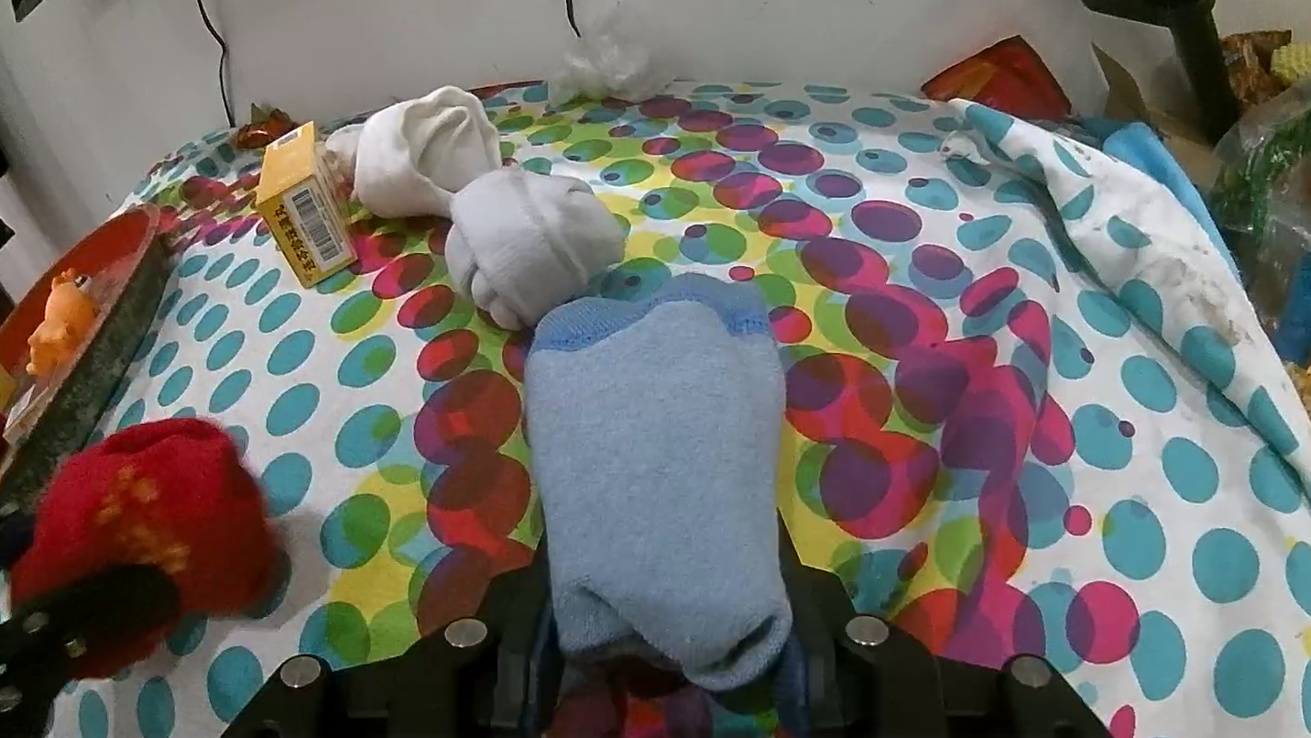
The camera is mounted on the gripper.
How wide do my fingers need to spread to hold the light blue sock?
It's about 4.2 centimeters across.
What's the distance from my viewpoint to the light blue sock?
Looks like 10.5 centimeters.
